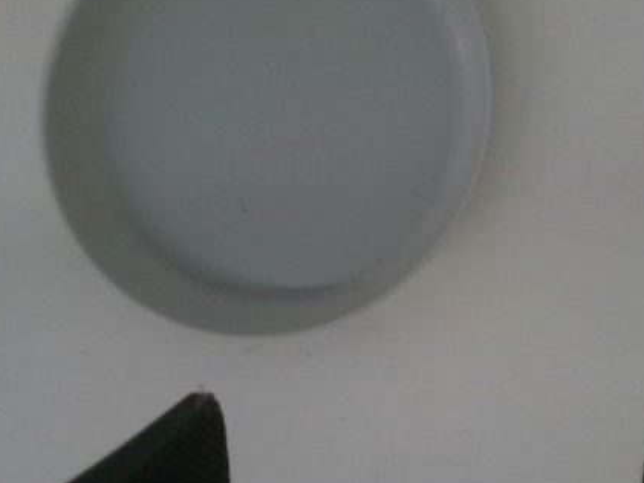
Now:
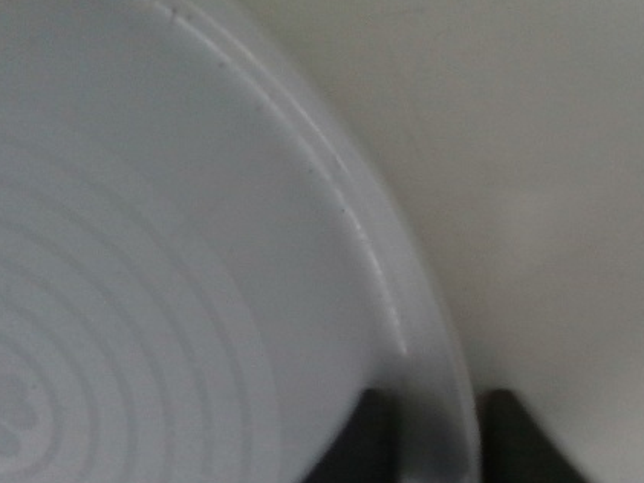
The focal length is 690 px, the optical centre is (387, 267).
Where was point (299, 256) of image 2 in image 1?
[419, 57]
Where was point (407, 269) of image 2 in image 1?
[463, 63]
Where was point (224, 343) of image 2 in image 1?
[382, 96]
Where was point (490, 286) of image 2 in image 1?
[496, 71]
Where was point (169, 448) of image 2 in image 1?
[348, 149]
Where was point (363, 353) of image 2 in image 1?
[441, 99]
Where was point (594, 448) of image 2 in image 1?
[538, 144]
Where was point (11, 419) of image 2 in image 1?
[276, 136]
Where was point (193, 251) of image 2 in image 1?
[375, 56]
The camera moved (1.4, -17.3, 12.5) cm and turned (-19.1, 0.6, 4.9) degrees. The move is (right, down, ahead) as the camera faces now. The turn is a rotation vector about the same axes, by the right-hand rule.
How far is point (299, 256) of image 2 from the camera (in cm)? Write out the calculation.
Same point in image 1: (419, 57)
Lens distortion: small
With the camera's turn undone = (419, 57) rotated by (19.1, -0.6, -4.9) degrees = (384, -237)
Parallax in y = -237 - 256 = -493 px
Pixels from centre = -237 - 267 = -504 px
Depth = (focal length * move down - pixels from centre * move ahead) / parallax = (690 * (-17.3) - (-504) * 12.5) / (-493) = (-11937 - (-6300)) / (-493) = -5637 / (-493) = 11.4 cm
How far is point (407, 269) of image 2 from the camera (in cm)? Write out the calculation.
Same point in image 1: (463, 63)
Lens distortion: small
With the camera's turn undone = (463, 63) rotated by (19.1, -0.6, -4.9) degrees = (437, -233)
Parallax in y = -233 - 269 = -502 px
Pixels from centre = -233 - 267 = -500 px
Depth = (focal length * move down - pixels from centre * move ahead) / parallax = (690 * (-17.3) - (-500) * 12.5) / (-502) = (-11937 - (-6250)) / (-502) = -5687 / (-502) = 11.3 cm
